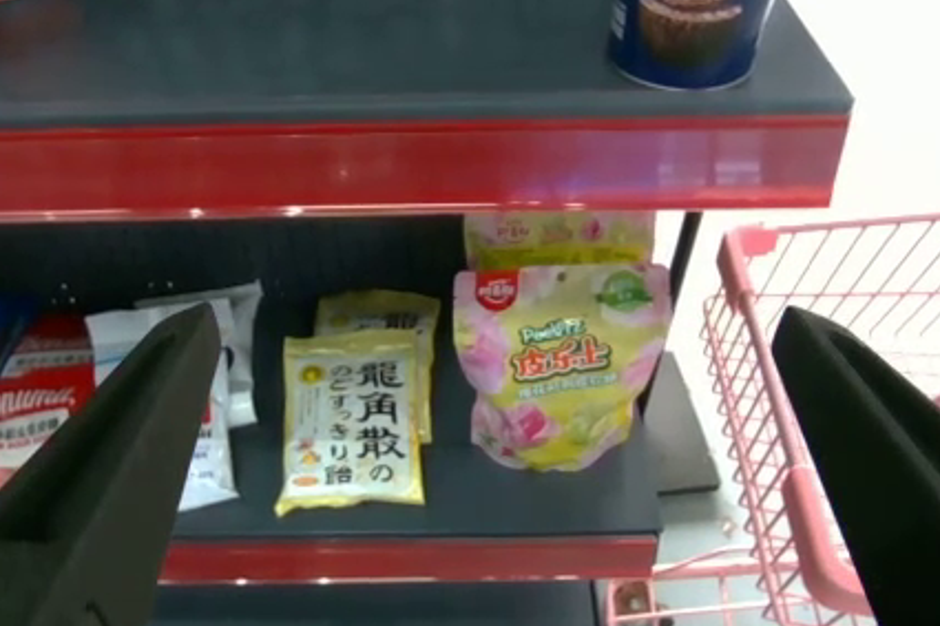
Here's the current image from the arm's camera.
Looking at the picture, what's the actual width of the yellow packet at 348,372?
120 mm
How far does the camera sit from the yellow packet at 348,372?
719 mm
